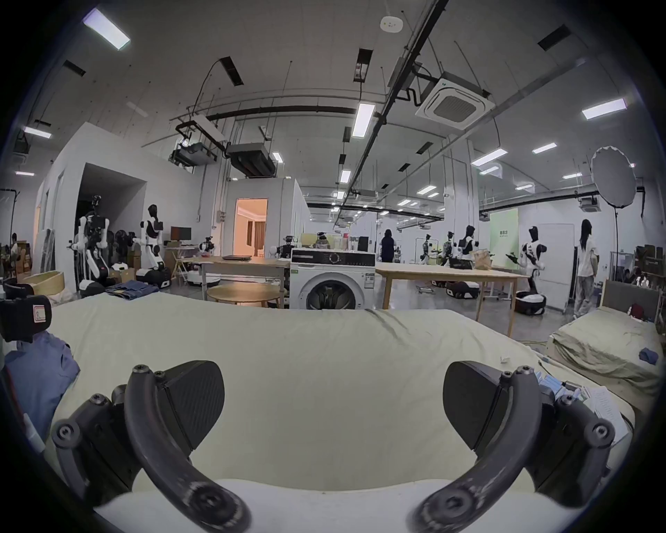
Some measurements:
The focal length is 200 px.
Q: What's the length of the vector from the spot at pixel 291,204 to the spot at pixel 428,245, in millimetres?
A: 4721 millimetres
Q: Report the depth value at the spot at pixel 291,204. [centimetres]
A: 612.5 centimetres
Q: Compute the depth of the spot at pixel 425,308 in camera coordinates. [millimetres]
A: 3056 millimetres
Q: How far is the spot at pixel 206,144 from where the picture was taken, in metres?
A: 4.475 metres
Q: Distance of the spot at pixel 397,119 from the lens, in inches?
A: 197.7 inches
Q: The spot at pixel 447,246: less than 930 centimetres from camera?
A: yep
